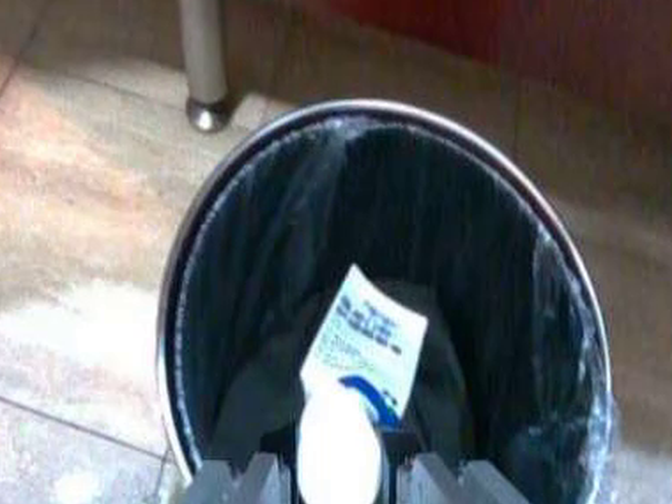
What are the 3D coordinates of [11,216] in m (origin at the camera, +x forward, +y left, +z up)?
(0.594, 0.347, 0.028)

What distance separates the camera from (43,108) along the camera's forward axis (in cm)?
65.4

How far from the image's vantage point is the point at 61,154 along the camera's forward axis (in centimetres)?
63.2

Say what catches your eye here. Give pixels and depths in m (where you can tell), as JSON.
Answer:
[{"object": "trash bin", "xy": [200, 262], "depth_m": 0.324}, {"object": "white packet", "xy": [354, 382]}]

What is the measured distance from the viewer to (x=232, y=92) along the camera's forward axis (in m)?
0.696

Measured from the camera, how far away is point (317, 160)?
369 millimetres

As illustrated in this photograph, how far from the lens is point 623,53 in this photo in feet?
1.513

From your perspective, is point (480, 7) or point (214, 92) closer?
point (480, 7)

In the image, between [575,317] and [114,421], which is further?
[114,421]

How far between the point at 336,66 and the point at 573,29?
0.335 metres

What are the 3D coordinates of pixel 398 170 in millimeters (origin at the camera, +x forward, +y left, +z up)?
(384, -41, 40)

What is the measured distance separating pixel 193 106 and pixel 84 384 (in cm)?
26.6

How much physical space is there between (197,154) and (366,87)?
0.222 m

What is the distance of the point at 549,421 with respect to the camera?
330mm

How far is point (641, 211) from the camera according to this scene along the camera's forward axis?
2.300ft

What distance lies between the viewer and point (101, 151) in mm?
641

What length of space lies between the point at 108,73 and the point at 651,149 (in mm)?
680

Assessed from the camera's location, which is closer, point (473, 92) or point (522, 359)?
point (522, 359)
